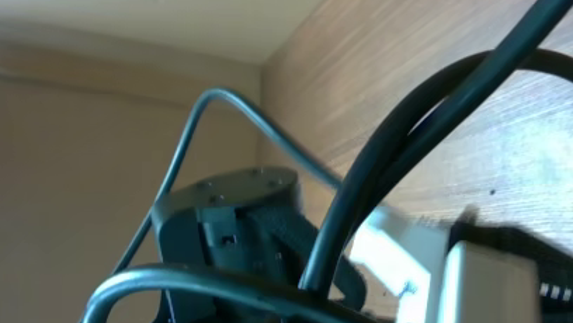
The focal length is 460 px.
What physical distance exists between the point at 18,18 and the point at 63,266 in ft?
1.454

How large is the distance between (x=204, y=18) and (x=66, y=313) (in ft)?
1.854

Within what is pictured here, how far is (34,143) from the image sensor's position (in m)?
0.829

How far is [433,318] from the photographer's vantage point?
125 millimetres

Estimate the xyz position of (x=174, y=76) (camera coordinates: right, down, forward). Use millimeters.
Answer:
(-225, -173, 937)

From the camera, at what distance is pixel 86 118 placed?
2.840ft

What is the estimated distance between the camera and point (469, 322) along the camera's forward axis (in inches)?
4.71

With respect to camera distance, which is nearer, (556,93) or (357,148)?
(556,93)

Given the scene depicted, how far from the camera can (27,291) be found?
30.94 inches

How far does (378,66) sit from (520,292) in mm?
470

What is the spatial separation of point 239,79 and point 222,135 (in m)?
0.133

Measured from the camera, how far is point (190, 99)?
94.0 centimetres

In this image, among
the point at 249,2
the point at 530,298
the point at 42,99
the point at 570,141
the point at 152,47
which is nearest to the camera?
the point at 530,298

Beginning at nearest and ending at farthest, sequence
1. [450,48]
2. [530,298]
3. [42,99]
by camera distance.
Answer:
1. [530,298]
2. [450,48]
3. [42,99]

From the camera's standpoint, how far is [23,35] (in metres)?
0.842

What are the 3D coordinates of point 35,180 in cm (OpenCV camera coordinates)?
(-44.2, 3.4, 81.9)

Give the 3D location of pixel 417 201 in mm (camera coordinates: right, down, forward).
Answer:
(136, 41, 466)

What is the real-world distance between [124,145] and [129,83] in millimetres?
123

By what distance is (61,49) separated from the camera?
866mm

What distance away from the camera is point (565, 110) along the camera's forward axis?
32.2cm

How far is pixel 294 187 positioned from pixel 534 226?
229 mm

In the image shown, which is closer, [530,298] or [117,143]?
[530,298]

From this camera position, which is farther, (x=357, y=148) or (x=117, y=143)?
(x=117, y=143)
